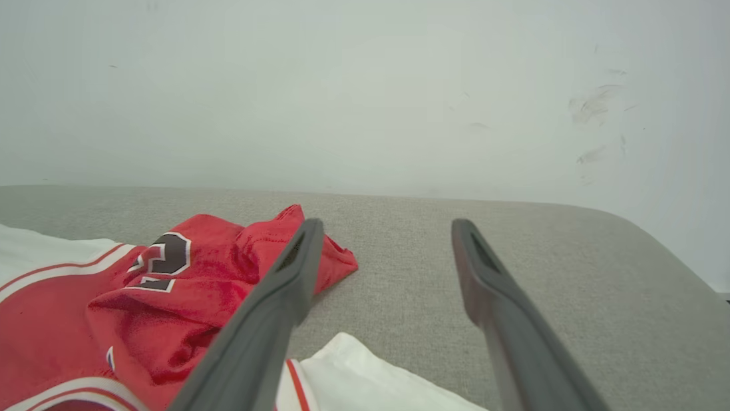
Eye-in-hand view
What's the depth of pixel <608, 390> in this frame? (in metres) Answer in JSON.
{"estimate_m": 0.204}
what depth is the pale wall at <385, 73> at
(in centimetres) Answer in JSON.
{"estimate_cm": 54.9}
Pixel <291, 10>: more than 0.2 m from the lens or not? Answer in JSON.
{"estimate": true}
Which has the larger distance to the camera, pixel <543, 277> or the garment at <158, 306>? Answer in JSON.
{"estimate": "pixel <543, 277>"}
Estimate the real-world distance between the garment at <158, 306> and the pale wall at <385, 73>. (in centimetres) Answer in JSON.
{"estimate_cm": 47.2}
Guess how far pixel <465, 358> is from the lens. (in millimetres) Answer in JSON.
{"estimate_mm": 226}
